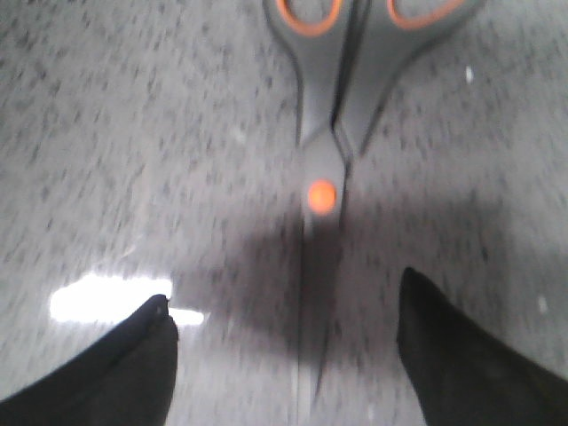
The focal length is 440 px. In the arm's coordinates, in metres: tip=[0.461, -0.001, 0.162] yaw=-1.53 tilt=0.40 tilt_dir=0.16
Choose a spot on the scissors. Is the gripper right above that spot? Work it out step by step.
Scissors: pixel (350, 55)
Where the gripper would land: (297, 293)
Gap right in the picture: about 0.021 m
Gap up in the picture: about 0.085 m
Picture right, in the arm's axes = (cos(yaw), sin(yaw)) = (cos(-1.53), sin(-1.53)) = (0.041, -0.999)
Picture up, in the arm's axes = (-sin(yaw), cos(yaw)) = (0.999, 0.041)
Move = gap right * picture right + gap up * picture up = 0.021 * (0.041, -0.999) + 0.085 * (0.999, 0.041) = (0.086, -0.017) m
Goal = tip + move = (0.461, -0.001) + (0.086, -0.017) = (0.547, -0.018) m
Length of the move = sqrt(0.086^2 + (-0.017)^2) = 0.088 m
Lined up (within 0.02 m)? 0.088 >= 0.02, so no
